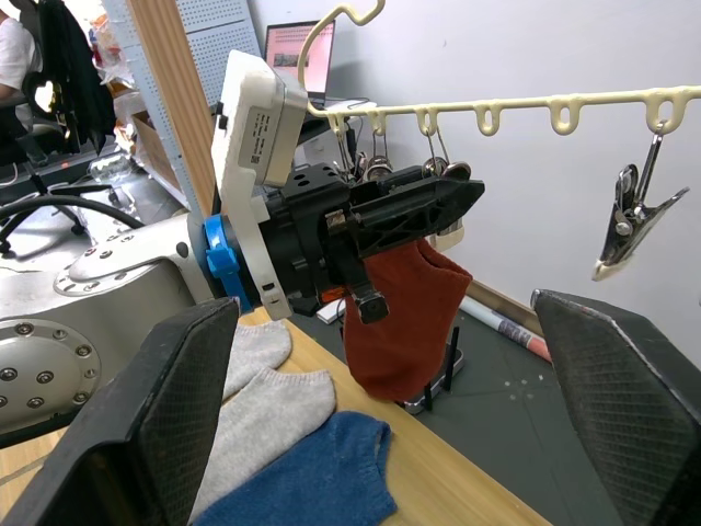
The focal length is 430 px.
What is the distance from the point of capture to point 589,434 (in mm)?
82

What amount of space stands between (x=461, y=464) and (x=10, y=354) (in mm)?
297

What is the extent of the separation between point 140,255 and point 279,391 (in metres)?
0.245

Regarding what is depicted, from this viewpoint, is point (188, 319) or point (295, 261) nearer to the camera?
point (188, 319)

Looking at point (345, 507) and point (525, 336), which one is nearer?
point (345, 507)

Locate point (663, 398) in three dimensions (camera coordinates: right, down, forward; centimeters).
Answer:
(4.6, 2.1, 6.3)

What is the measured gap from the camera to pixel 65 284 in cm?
18.2

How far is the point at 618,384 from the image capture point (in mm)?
73

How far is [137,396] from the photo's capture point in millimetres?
62

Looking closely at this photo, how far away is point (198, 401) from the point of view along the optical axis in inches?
3.05

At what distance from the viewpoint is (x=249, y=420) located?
0.376 metres

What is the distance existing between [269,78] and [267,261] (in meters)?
0.076

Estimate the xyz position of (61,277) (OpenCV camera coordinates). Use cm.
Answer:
(-12.9, 0.9, 18.6)

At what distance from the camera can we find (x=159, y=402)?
0.208 ft

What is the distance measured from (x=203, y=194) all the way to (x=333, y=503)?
0.384 m

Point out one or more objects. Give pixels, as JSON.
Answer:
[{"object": "rust red sock", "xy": [405, 306]}]

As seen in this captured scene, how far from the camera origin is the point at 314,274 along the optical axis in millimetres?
206

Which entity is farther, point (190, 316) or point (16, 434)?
point (16, 434)
